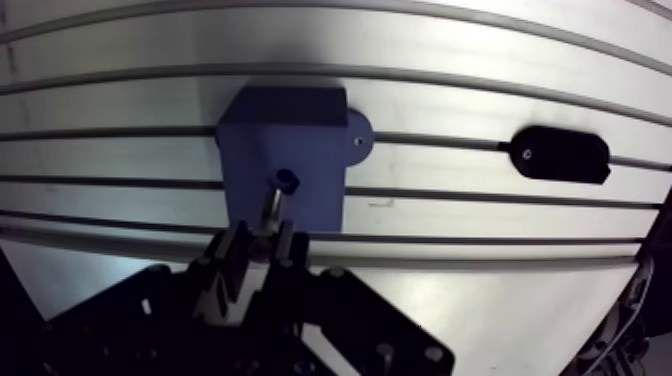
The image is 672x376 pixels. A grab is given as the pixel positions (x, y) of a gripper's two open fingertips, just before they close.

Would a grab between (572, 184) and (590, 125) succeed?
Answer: Yes

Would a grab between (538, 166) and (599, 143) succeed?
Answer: No

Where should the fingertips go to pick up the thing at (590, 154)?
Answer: [[555, 184], [572, 126]]

